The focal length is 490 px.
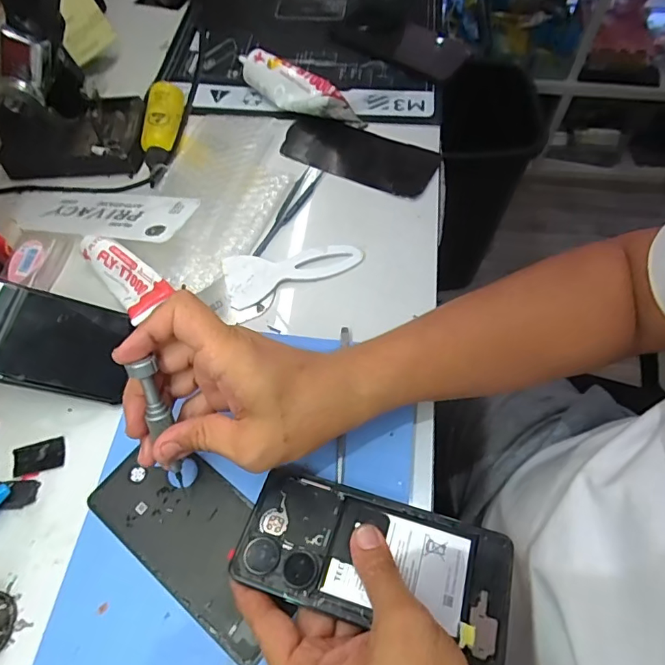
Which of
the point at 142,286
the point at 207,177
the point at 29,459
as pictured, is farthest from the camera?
the point at 207,177

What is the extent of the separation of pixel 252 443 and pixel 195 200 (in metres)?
0.28

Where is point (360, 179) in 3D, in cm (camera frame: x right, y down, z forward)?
(2.8, -15.6, 49.6)

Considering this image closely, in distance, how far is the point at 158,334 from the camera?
0.28 meters

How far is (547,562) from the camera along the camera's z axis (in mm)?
310

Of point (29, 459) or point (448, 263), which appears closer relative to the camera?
point (29, 459)

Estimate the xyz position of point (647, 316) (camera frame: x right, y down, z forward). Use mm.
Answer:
(229, -12, 353)

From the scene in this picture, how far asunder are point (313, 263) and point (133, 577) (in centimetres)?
28.0

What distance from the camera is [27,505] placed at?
35.2 centimetres

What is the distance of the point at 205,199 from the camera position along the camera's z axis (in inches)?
18.40

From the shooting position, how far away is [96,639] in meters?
0.31

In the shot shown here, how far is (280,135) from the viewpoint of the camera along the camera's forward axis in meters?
0.54

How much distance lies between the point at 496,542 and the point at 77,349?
1.110 feet

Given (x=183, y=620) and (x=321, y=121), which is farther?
(x=321, y=121)

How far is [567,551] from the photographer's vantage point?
0.31m

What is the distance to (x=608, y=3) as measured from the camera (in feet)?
4.68

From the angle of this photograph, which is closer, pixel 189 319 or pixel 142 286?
pixel 189 319

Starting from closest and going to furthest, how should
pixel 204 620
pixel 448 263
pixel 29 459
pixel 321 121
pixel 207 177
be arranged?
pixel 204 620, pixel 29 459, pixel 207 177, pixel 321 121, pixel 448 263

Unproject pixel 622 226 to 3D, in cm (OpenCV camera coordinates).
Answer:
(87.7, -32.0, 146.9)

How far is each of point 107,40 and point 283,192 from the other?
0.35 m

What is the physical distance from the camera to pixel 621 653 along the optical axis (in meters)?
0.26

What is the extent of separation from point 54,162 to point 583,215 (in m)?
1.43

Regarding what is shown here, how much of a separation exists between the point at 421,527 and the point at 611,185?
1634 mm
